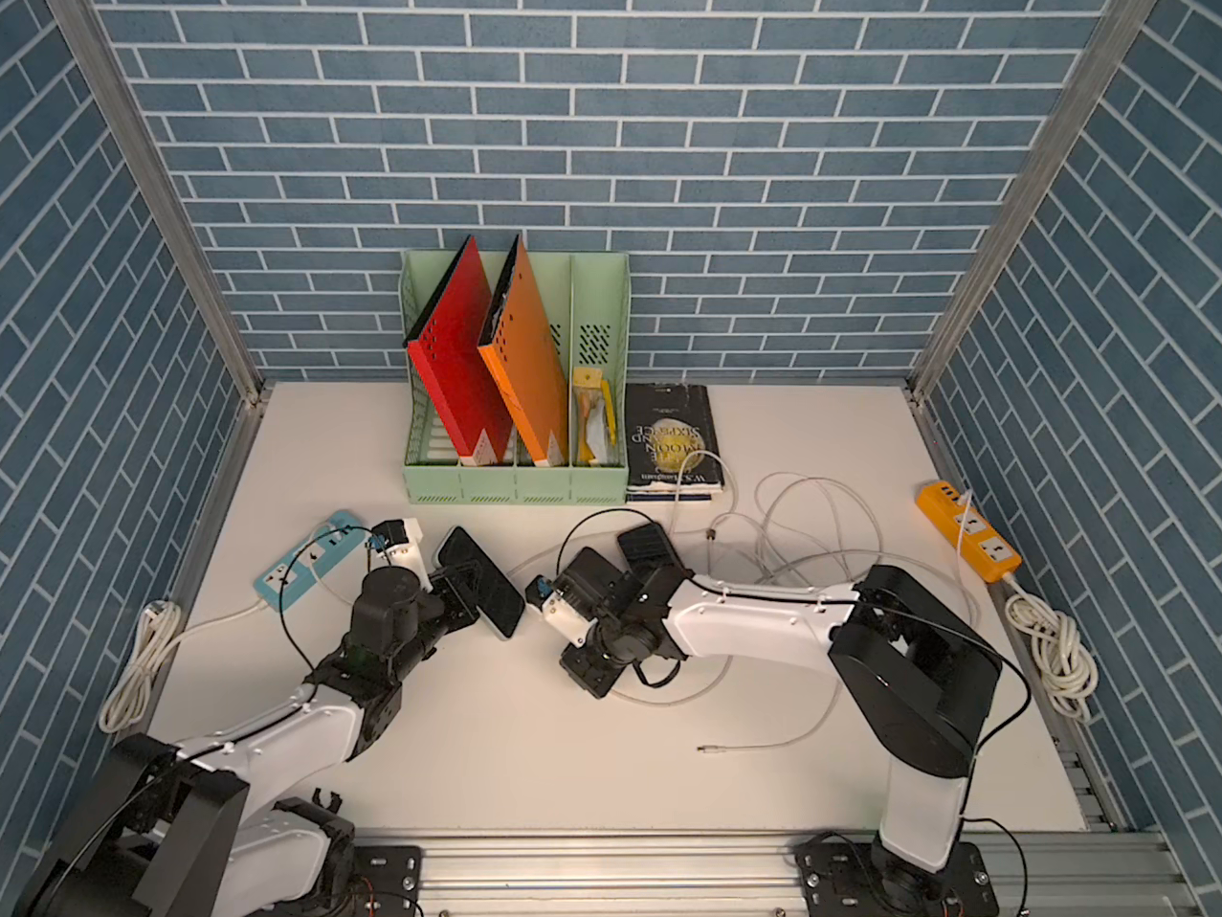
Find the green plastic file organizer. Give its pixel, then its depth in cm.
(584, 299), 109.0 cm
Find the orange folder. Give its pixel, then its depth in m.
(517, 346), 0.961 m
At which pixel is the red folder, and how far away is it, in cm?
(443, 342), 88.5 cm
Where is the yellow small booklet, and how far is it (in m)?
(596, 409), 1.141 m
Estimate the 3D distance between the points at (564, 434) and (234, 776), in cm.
67.1
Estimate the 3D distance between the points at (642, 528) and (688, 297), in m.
0.385
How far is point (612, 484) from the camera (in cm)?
102.9
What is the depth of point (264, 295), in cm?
113.4
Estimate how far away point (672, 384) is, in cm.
119.8
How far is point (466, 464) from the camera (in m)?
1.014
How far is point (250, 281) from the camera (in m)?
1.113
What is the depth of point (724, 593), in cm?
61.3
